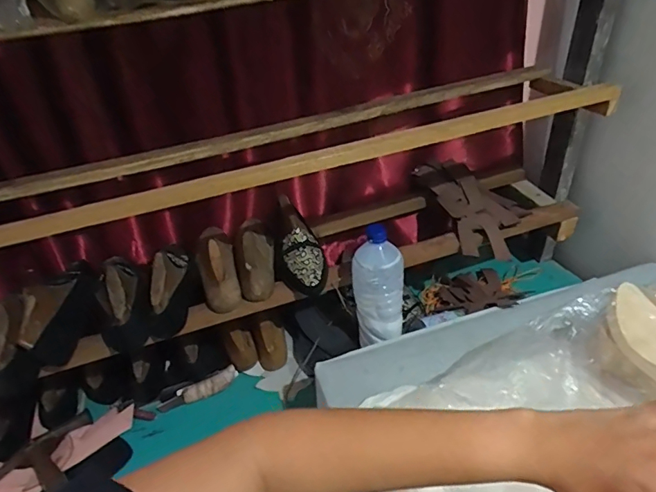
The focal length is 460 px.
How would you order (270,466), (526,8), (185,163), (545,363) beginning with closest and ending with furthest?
1. (270,466)
2. (545,363)
3. (185,163)
4. (526,8)

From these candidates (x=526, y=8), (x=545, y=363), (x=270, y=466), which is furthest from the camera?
(x=526, y=8)

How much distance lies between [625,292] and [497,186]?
487 millimetres

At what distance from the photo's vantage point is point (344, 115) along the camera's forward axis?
2.682ft

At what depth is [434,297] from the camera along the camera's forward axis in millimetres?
1035

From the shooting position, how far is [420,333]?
0.780m

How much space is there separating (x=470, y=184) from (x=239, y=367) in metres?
0.593

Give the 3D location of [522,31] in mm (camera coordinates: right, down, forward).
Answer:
(408, -451, 959)

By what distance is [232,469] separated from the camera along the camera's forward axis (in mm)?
290

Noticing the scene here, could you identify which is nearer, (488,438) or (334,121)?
(488,438)

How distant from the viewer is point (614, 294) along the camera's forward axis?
0.621 m

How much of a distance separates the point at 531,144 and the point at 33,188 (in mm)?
969

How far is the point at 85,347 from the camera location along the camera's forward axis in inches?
27.85

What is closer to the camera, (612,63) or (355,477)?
(355,477)

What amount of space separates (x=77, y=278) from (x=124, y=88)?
0.319 meters

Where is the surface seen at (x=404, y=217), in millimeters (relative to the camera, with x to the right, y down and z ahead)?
(174, -65, 1040)

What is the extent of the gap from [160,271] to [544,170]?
81.7cm

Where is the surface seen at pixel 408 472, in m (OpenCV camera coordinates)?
(0.053, 0.150, 0.302)

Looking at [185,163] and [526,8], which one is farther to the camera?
[526,8]

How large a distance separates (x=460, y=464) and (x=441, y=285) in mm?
779

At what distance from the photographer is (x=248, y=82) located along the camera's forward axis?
849 mm

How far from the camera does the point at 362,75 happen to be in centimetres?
89.9

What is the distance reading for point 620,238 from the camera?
38.39 inches
